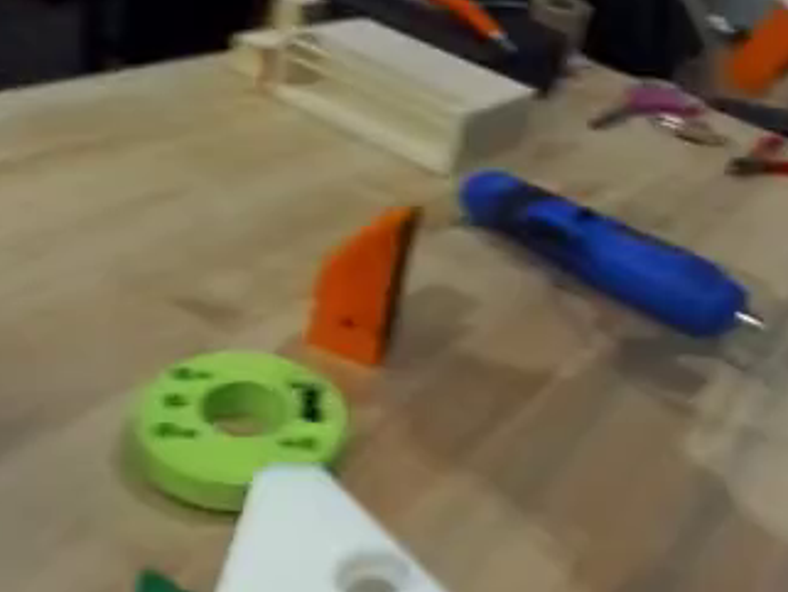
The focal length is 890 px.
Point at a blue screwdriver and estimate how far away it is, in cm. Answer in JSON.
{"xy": [600, 256], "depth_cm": 56.0}
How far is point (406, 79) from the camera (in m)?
0.691
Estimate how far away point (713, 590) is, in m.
0.383
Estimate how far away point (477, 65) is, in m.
0.765
